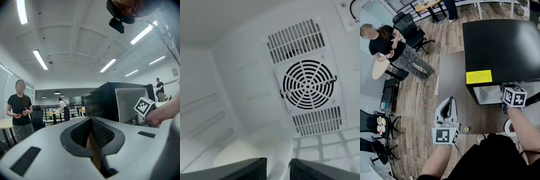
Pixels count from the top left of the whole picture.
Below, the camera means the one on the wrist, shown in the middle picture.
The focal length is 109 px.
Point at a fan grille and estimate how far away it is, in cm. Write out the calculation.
Pixel: (309, 87)
Edge pixels: (288, 69), (328, 100)
Size in pixels = sqrt((328 - 288)^2 + (100 - 69)^2) = 51 px
Actual size ≈ 8.5 cm
Distance from the camera = focal length * actual size / size in pixels = 109 * 8.5 / 51 = 18.2 cm
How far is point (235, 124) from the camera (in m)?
0.24
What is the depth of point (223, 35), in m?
0.17
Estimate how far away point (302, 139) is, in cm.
22.0
